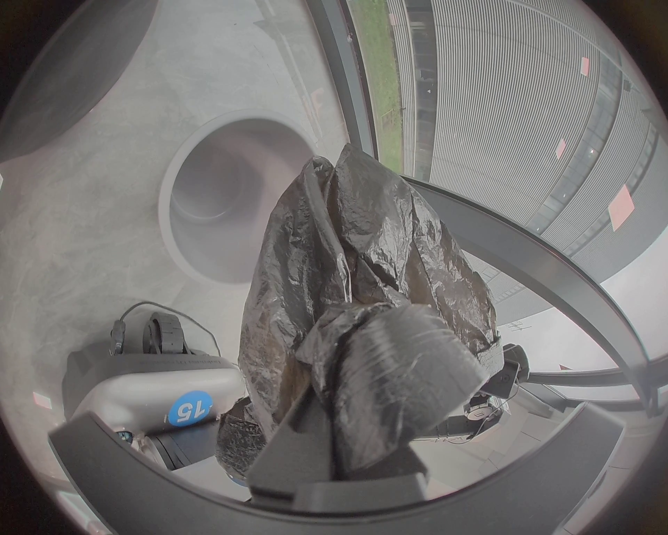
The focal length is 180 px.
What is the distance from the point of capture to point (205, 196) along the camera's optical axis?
32.1cm

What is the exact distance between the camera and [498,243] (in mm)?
441

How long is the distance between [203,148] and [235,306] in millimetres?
452

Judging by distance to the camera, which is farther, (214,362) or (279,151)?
(214,362)

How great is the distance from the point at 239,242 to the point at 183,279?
22.7 cm

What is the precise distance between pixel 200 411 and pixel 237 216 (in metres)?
0.40

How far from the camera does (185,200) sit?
0.965 feet

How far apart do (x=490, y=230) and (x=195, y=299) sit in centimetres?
90.1

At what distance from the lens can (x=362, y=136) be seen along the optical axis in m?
0.54

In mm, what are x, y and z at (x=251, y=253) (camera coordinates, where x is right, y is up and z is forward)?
(-140, 24, 290)

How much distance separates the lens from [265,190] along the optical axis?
307 millimetres

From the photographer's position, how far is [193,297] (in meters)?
0.41

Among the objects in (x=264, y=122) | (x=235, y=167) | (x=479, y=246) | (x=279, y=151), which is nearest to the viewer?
(x=264, y=122)

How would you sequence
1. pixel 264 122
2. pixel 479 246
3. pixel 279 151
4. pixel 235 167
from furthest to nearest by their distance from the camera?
pixel 479 246
pixel 235 167
pixel 279 151
pixel 264 122

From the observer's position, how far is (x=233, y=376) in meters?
0.33

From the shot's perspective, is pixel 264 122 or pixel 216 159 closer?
pixel 264 122

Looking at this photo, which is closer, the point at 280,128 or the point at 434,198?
the point at 280,128

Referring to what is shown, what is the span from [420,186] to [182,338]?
2.774ft

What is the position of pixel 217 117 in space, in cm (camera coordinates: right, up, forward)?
(-10.1, 13.0, 11.0)

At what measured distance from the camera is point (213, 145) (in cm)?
27.3

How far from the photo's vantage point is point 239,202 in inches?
13.82

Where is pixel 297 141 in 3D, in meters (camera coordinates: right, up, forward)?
(-0.046, 0.160, 0.198)

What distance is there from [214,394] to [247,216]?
368 mm
